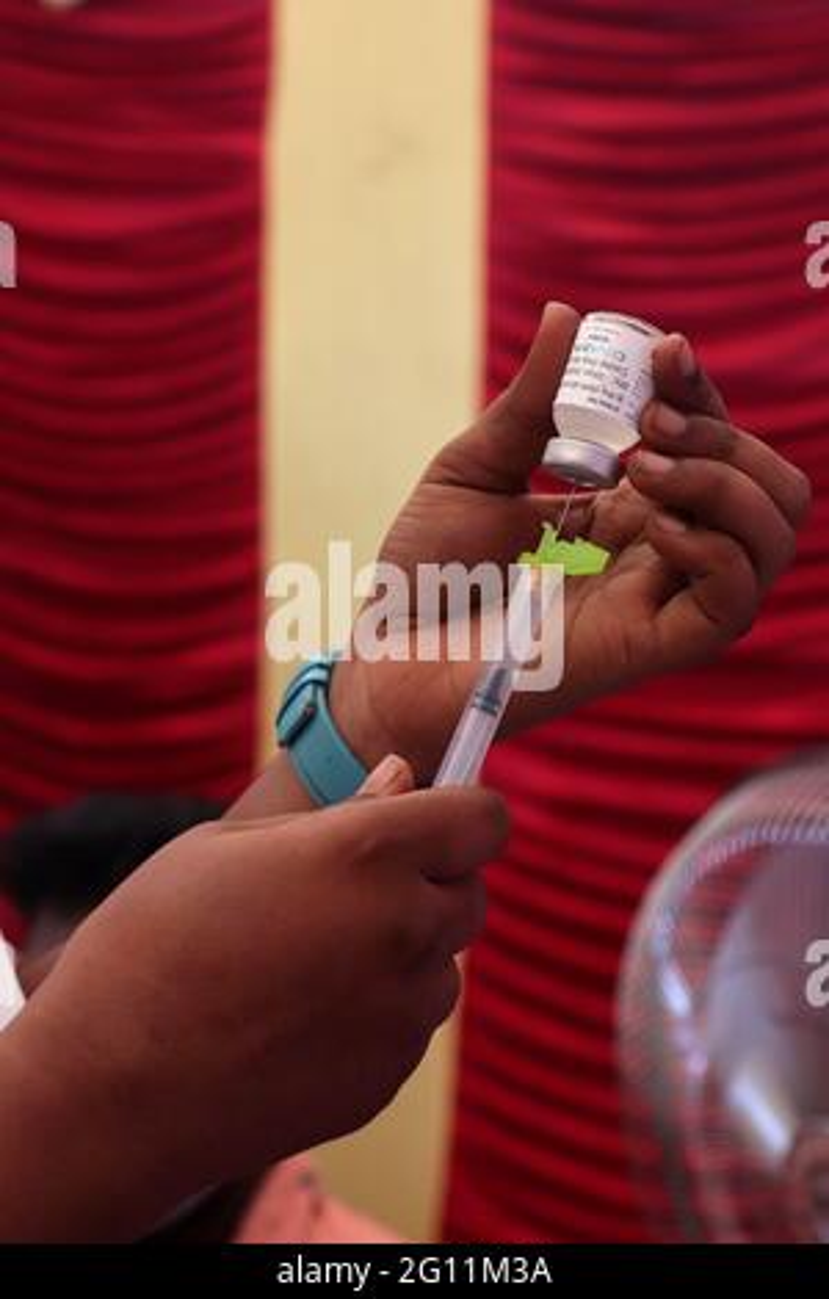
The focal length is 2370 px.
Query: What's the range from the camera to the blue wristband?
Result: about 692 millimetres
Query: So is the vaccine vial further from the camera than 800 millimetres, would you say? Return a boolean.
Result: false
Query: How far from the blue wristband at [316, 736] is the vaccine vial at [601, 399]?
Result: about 134 millimetres
Query: Please determine how far apart pixel [772, 496] and the syringe at [498, 678] are.
Result: about 94 millimetres
Query: What is the Euclidean distance between pixel [529, 634] and pixel [578, 327]?
Result: about 87 millimetres
